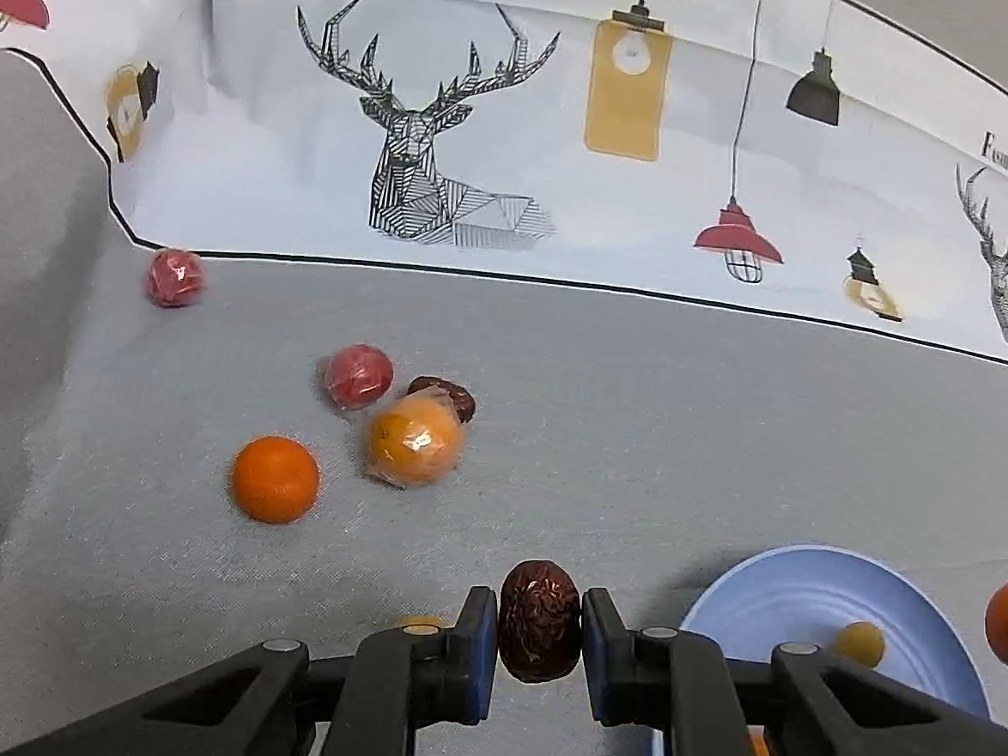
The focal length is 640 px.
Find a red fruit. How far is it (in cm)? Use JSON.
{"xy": [358, 376], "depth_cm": 29.0}
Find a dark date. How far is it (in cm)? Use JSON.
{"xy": [540, 601], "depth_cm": 15.2}
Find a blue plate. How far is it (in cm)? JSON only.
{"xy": [798, 593], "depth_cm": 29.5}
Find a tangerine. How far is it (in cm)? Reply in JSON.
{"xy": [272, 473], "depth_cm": 24.6}
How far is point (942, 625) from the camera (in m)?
0.285
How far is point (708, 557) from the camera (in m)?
0.309
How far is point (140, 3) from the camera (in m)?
0.269
